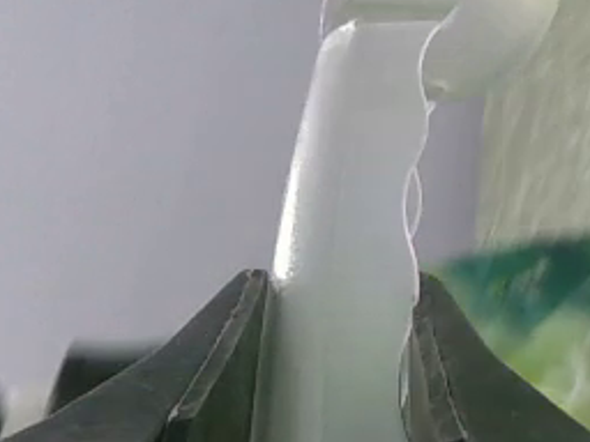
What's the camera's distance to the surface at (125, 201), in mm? Its depth is about 852 mm.
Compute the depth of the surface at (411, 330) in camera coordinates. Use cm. Roughly 12.8 cm.
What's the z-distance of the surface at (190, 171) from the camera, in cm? Its depth is about 86.6 cm.
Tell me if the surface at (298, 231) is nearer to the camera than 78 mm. nope
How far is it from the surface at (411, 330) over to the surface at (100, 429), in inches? Roughly 2.1 in in a straight line.
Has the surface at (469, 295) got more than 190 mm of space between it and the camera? yep
